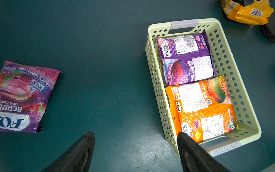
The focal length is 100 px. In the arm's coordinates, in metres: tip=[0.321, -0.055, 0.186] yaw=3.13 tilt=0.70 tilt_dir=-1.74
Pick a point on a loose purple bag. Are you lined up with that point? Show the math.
Loose purple bag: pixel (22, 96)
Going straight down, the gripper lands at: (127, 117)
Offset right in the image ≈ -0.243 m
Offset up in the image ≈ 0.048 m
Image right, in the arm's axes = (cos(yaw), sin(yaw)) = (cos(3.13), sin(3.13)) = (-1.000, 0.012)
Image up, in the arm's axes = (-sin(yaw), cos(yaw)) = (-0.012, -1.000)
Move = offset right × image right + offset up × image up = -0.243 × (-1.000, 0.012) + 0.048 × (-0.012, -1.000) = (0.242, -0.051) m
New position = tip + move = (0.321, -0.055) + (0.242, -0.051) = (0.563, -0.106) m
Length of the move = √(0.242² + (-0.051)²) = 0.247 m
Lined up (within 0.02 m)? 0.247 ≥ 0.02, so no
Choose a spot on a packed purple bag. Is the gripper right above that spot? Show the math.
Packed purple bag: pixel (186, 59)
Going straight down, the gripper lands at: (127, 117)
Offset right in the image ≈ 0.145 m
Offset up in the image ≈ 0.138 m
Image right, in the arm's axes = (cos(yaw), sin(yaw)) = (cos(3.13), sin(3.13)) = (-1.000, 0.012)
Image up, in the arm's axes = (-sin(yaw), cos(yaw)) = (-0.012, -1.000)
Move = offset right × image right + offset up × image up = 0.145 × (-1.000, 0.012) + 0.138 × (-0.012, -1.000) = (-0.147, -0.136) m
New position = tip + move = (0.321, -0.055) + (-0.147, -0.136) = (0.174, -0.191) m
Length of the move = √((-0.147)² + (-0.136)²) = 0.200 m
Lined up (within 0.02 m)? 0.200 ≥ 0.02, so no
